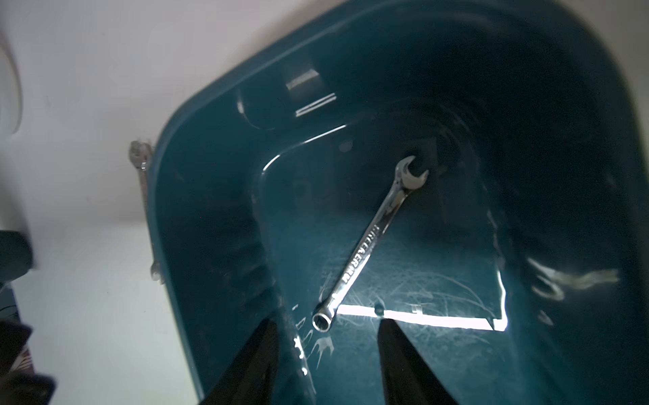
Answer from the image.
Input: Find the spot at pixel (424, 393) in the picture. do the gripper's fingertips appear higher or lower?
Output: higher
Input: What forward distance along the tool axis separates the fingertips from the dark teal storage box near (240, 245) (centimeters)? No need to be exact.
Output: about 6 centimeters
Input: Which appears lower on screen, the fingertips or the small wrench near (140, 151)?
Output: the fingertips
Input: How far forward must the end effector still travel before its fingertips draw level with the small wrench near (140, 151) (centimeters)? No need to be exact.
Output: about 14 centimeters
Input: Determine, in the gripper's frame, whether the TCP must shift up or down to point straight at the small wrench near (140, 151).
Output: up
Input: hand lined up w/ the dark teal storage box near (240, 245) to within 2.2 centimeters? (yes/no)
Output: no
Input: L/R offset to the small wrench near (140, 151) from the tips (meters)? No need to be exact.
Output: left: 0.17 meters
